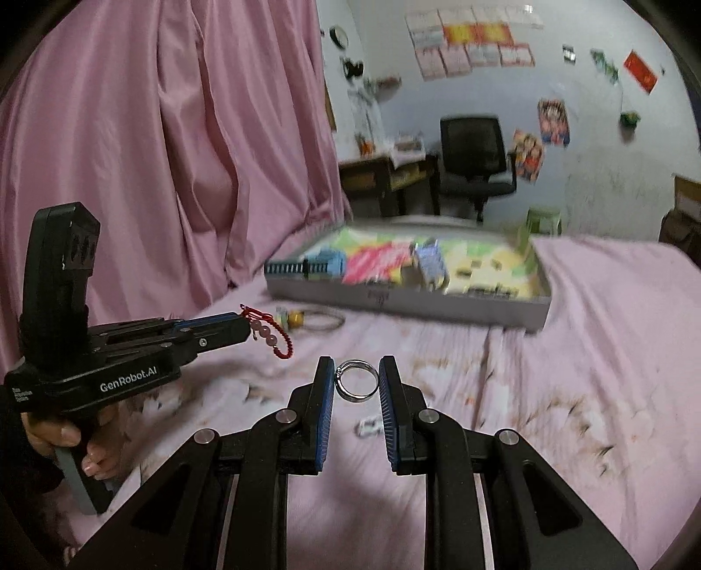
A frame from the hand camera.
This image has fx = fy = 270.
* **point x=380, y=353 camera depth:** 22.4cm
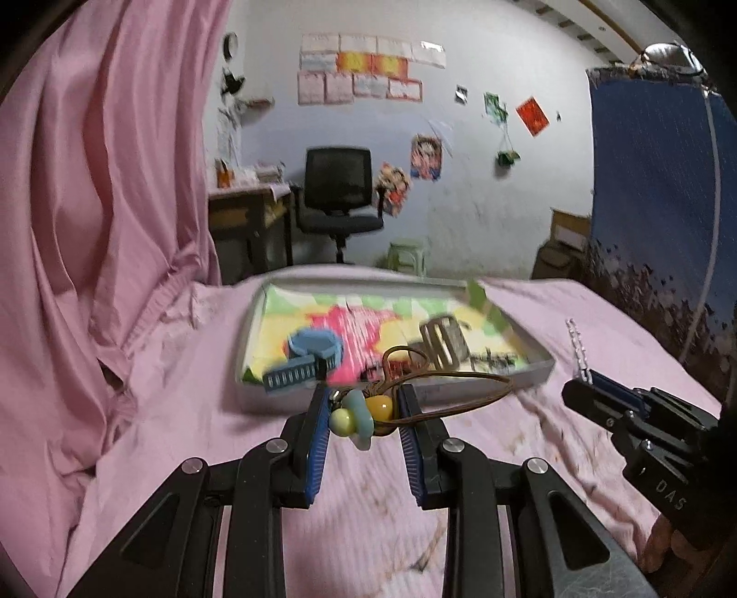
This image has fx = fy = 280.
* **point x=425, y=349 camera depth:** 29.8cm
